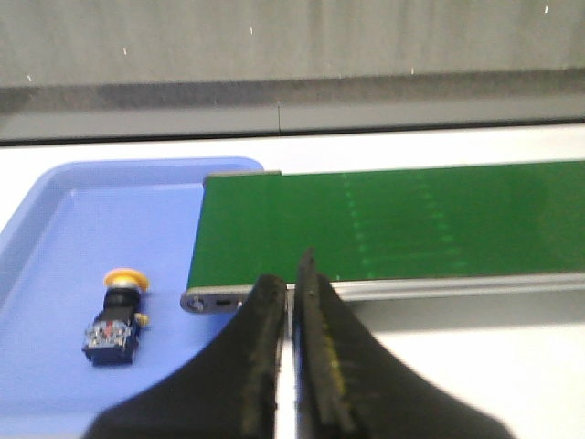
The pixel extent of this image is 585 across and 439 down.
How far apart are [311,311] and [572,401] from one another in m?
0.356

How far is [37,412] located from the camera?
345mm

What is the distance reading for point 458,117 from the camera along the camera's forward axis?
0.634m

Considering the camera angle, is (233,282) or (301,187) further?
(301,187)

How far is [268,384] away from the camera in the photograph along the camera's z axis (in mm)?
71

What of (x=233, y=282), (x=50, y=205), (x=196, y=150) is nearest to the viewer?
(x=233, y=282)

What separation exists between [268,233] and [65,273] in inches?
8.66

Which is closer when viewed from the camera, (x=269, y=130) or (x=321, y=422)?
(x=321, y=422)

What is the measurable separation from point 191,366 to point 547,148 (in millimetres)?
649

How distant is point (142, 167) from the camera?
0.548m

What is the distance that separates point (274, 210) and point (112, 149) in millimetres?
331

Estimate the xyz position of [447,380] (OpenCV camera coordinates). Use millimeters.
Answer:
(124, 145, 363)

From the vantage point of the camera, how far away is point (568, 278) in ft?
1.150

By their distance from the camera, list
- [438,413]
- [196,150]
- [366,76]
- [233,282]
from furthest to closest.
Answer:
1. [196,150]
2. [366,76]
3. [233,282]
4. [438,413]

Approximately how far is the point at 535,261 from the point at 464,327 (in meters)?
0.086

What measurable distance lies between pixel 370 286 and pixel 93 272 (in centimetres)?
28.1

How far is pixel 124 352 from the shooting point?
36.2 centimetres

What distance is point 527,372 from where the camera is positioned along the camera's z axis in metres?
0.366

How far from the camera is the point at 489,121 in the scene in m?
0.641

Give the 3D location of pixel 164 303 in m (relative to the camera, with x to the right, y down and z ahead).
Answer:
(-0.121, 0.098, 0.423)

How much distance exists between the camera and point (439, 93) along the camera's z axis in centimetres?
60.6

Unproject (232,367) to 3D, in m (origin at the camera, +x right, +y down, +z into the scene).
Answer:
(-0.010, 0.027, 0.072)
